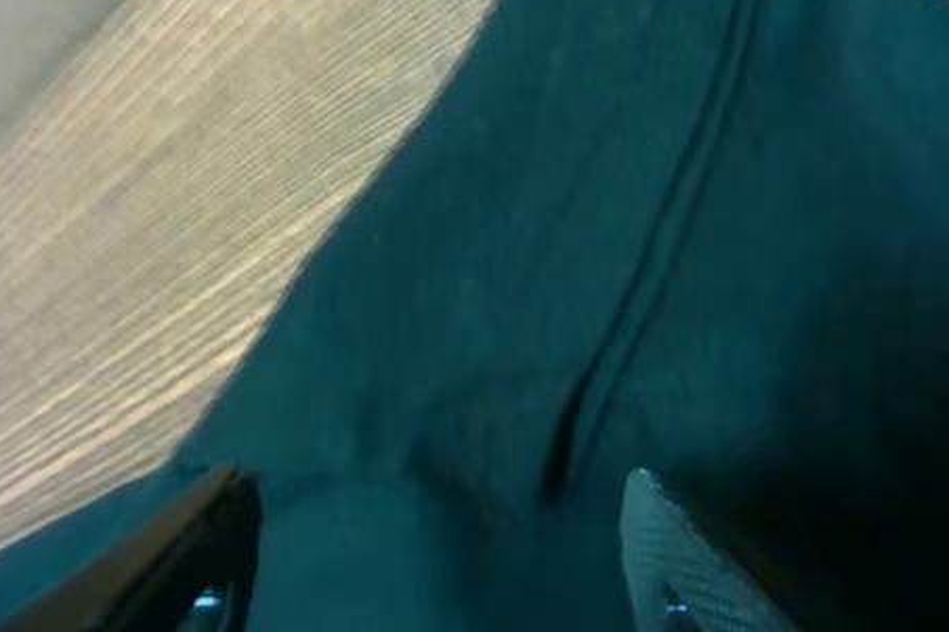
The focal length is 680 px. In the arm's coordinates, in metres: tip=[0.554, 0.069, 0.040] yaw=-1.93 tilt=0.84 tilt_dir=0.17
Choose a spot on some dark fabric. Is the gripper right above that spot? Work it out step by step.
Dark fabric: at (719, 261)
Spot straight below the gripper: (559, 483)
Offset right in the picture: about 0.034 m
Offset up in the picture: about 0.041 m
Picture right, in the arm's axes = (cos(yaw), sin(yaw)) = (cos(-1.93), sin(-1.93)) = (-0.352, -0.936)
Picture up, in the arm's axes = (-sin(yaw), cos(yaw)) = (0.936, -0.352)
Move = offset right * picture right + offset up * picture up = 0.034 * (-0.352, -0.936) + 0.041 * (0.936, -0.352) = (0.026, -0.046) m
Goal = tip + move = (0.554, 0.069) + (0.026, -0.046) = (0.580, 0.023) m
Length of the move = sqrt(0.026^2 + (-0.046)^2) = 0.053 m
Lined up (within 0.02 m)? 0.053 >= 0.02, so no
